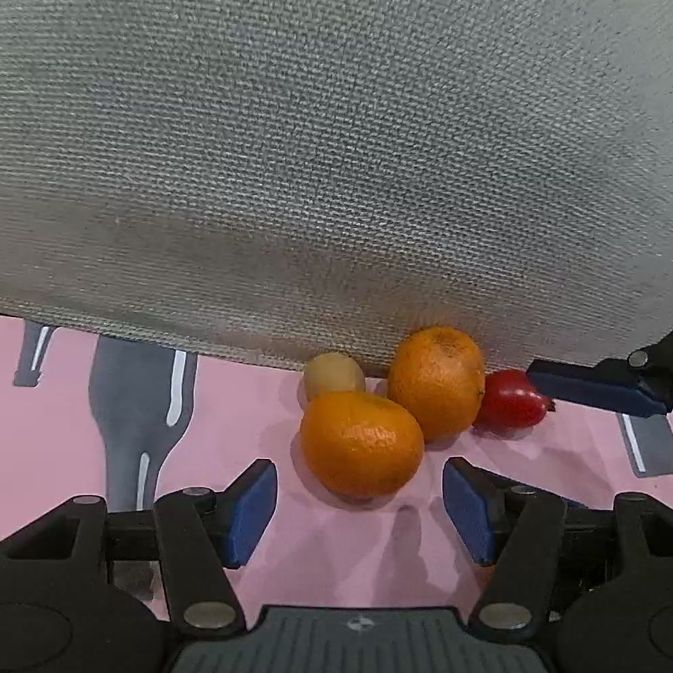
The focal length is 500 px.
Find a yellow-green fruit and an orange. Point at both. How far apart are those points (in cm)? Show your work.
Yellow-green fruit: pixel (332, 372), depth ≈ 20.3 cm
Orange: pixel (362, 442), depth ≈ 16.6 cm
Gap in the image plane ≈ 2.5 cm
Depth gap = 20.3 − 16.6 = 3.7 cm
Total distance = √(gap in the image plane² + depth gap²) = √(2.5² + 3.7²) = 4.5 cm
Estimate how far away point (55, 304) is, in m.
0.196
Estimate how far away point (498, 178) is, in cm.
18.0
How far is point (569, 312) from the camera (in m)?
0.231
